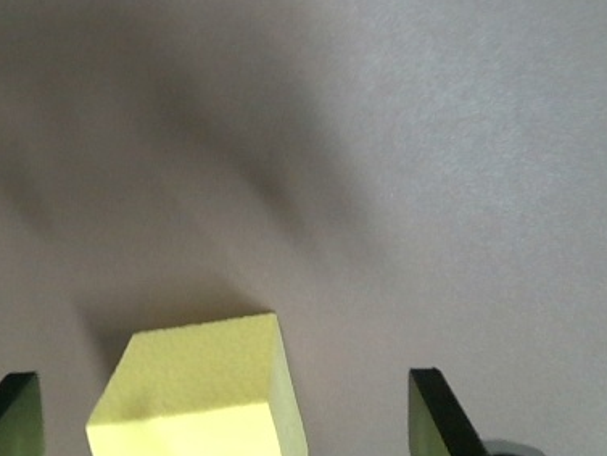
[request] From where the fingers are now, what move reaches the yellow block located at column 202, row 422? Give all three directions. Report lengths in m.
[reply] 0.009 left, 0.024 down and 0.020 forward
